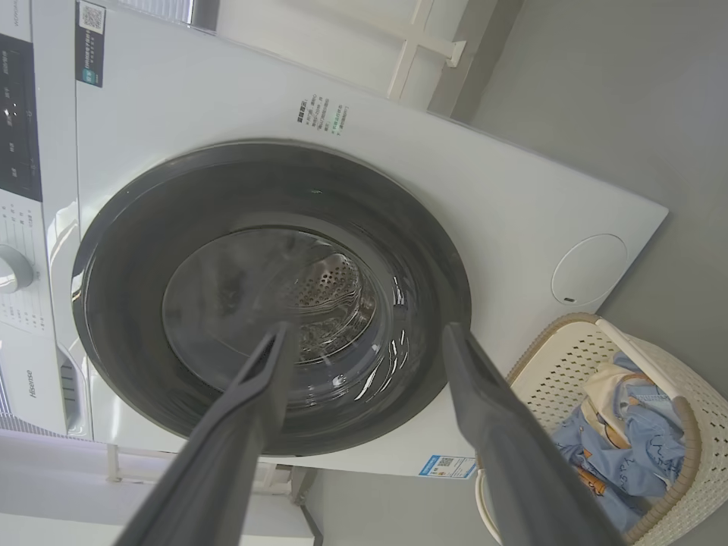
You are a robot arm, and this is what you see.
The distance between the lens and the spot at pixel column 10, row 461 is 178.8 centimeters.
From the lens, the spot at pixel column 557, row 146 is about 76.7 centimeters away.
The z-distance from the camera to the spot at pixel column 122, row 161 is 37.9 centimeters.
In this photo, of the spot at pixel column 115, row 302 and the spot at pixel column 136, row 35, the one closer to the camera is the spot at pixel column 136, row 35.
